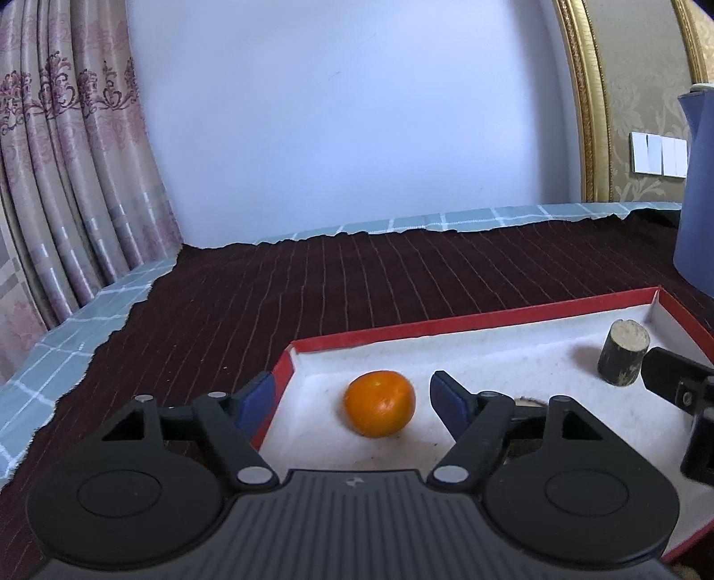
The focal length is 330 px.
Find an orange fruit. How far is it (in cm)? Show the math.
Position in the image: (380, 399)
Opposite edges: (349, 418), (412, 387)
Apparent size = sqrt((412 - 349)**2 + (418 - 387)**2) = 70 px
Actual size ~ 4.2 cm
Depth = focal length * actual size / apparent size = 330 * 4.2 / 70 = 19.8 cm
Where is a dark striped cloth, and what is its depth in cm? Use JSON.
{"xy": [214, 323], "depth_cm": 36.9}
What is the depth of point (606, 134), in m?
0.476
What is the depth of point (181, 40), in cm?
69.3
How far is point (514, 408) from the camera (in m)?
0.089
